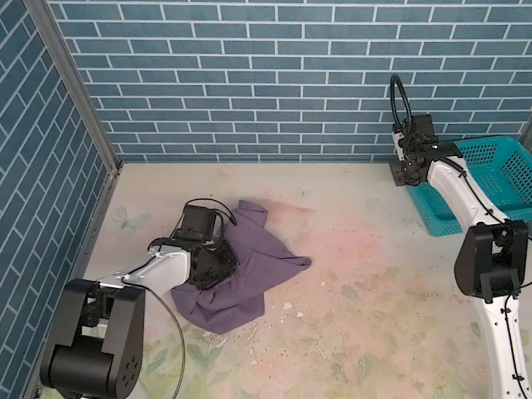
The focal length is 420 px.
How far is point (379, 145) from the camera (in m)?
1.220
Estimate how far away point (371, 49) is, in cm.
98.9
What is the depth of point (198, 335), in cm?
90.6
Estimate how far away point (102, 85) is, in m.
1.067
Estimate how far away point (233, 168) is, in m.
1.232
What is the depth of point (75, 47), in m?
0.988
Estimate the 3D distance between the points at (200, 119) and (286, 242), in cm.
41.7
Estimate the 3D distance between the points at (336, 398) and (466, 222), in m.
0.429
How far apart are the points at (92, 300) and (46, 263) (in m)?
0.523
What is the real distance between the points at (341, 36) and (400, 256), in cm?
54.6
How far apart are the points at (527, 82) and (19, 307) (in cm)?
127.6
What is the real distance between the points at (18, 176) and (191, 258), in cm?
44.5
